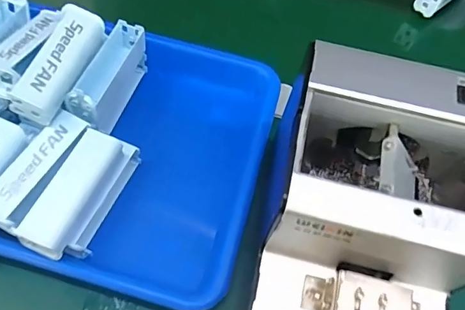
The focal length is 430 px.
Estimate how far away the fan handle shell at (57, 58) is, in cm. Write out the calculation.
Edge pixels: (90, 12), (24, 119)
Physical size ≈ 10.2 cm
Apparent size = √((90 - 24)² + (119 - 12)²) = 126 px
Distance = focal length · physical size / apparent size = 430 · 10.2 / 126 = 34.8 cm
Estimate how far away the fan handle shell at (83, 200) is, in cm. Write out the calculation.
Edge pixels: (120, 140), (38, 254)
Physical size ≈ 11.3 cm
Apparent size = √((120 - 38)² + (254 - 140)²) = 140 px
Distance = focal length · physical size / apparent size = 430 · 11.3 / 140 = 34.7 cm
